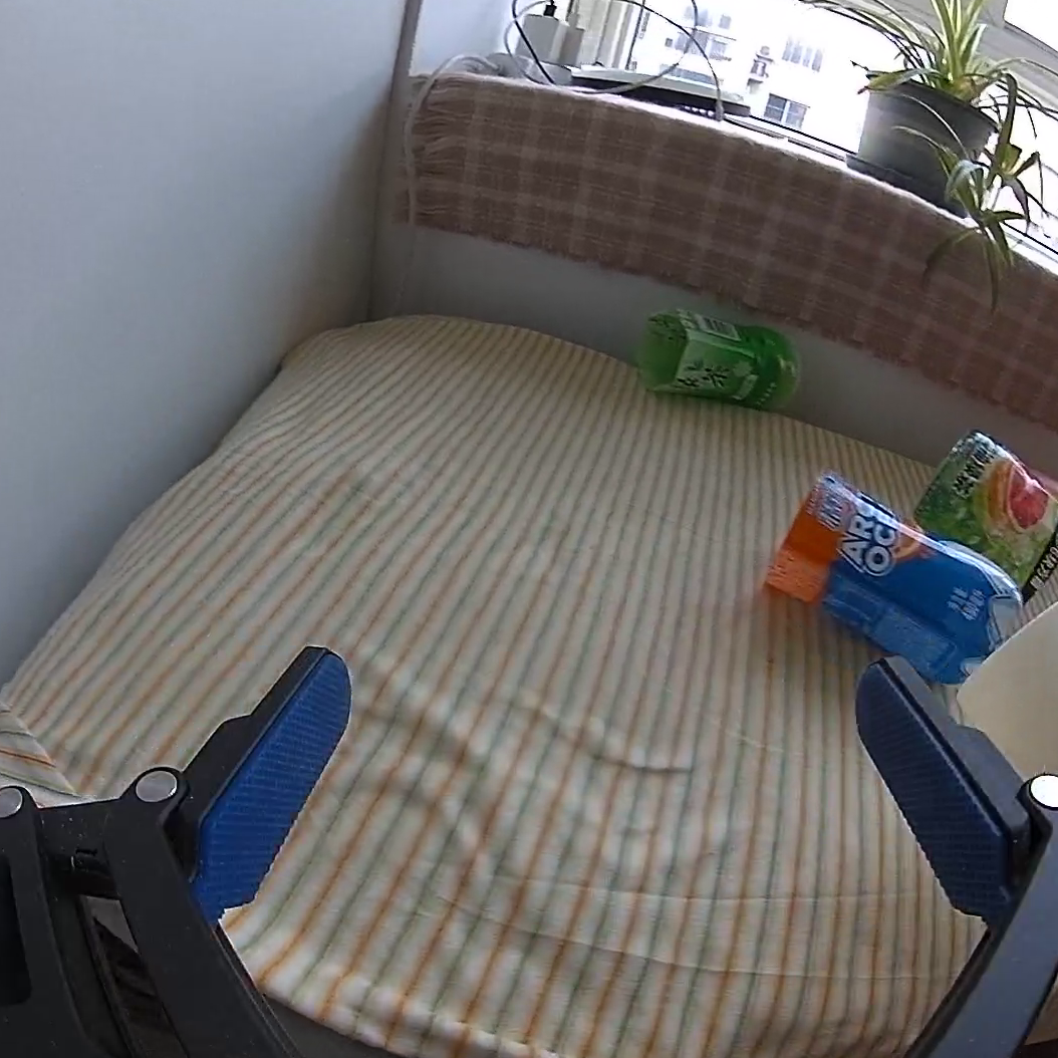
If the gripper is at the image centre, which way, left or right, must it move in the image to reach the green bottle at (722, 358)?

right

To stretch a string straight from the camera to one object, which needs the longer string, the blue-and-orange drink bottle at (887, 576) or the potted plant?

the potted plant

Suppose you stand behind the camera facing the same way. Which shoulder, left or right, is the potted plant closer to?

right

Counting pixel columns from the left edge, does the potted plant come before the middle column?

no

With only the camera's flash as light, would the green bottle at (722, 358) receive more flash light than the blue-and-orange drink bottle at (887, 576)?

no

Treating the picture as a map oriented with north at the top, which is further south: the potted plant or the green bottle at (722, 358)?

the green bottle

